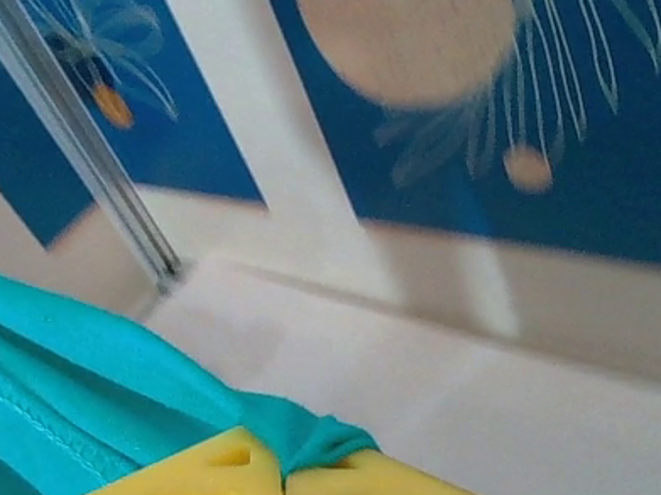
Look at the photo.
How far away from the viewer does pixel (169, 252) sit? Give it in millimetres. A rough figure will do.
973 mm.
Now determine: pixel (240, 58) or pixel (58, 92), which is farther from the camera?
Pixel (58, 92).
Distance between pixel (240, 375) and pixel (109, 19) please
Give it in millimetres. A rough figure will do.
411 mm.
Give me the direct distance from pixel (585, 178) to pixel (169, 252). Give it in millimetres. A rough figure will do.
643 mm.
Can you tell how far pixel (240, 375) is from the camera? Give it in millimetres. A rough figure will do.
752 mm.
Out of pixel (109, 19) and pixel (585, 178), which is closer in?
Pixel (585, 178).
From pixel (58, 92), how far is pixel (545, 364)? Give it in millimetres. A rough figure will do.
637 mm.
